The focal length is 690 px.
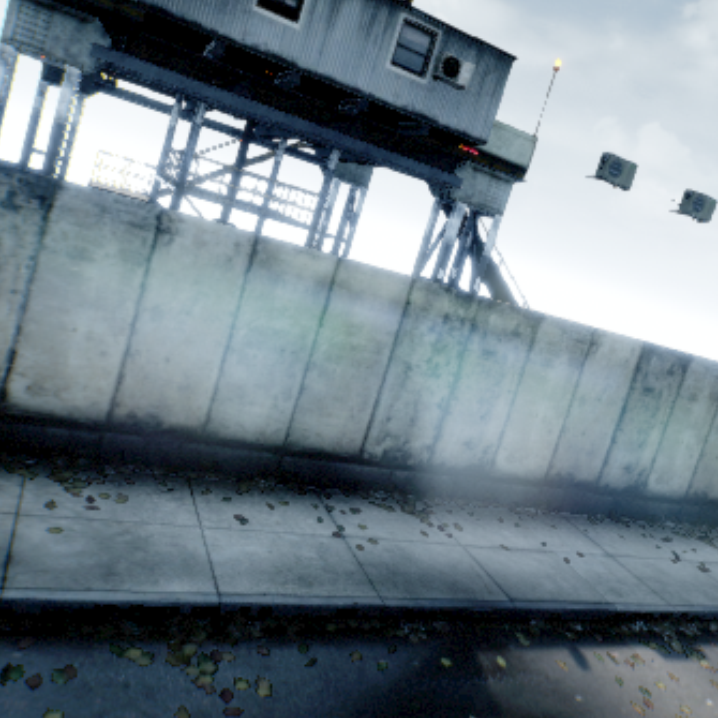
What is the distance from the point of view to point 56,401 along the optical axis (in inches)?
357

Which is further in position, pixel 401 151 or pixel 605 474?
pixel 401 151

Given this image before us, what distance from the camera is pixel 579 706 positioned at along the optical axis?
743cm

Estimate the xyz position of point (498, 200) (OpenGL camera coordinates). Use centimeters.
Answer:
(336, 380, -1581)

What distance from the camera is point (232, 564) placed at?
313 inches

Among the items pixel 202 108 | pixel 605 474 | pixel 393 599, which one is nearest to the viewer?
pixel 393 599

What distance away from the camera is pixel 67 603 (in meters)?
6.71

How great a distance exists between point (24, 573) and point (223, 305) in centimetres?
391

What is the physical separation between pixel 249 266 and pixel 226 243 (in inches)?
17.4

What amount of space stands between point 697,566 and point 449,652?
247 inches

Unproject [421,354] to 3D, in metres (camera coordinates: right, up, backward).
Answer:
(1.01, 0.10, -10.63)

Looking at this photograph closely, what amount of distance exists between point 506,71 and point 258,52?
5068mm

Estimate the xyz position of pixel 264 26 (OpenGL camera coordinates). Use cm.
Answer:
(-160, 581, -1177)

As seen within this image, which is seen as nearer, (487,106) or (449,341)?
(449,341)

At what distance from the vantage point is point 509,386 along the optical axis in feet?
37.3

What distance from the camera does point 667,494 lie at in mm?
13466

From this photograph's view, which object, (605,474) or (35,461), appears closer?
(35,461)

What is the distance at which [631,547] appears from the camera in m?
11.8

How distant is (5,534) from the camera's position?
24.3ft

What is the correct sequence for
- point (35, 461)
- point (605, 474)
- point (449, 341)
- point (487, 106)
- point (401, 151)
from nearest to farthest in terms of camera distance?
point (35, 461), point (449, 341), point (605, 474), point (487, 106), point (401, 151)

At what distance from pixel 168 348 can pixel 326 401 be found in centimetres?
240

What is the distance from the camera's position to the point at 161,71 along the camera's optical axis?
12.7 meters

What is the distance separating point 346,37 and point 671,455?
10159 mm
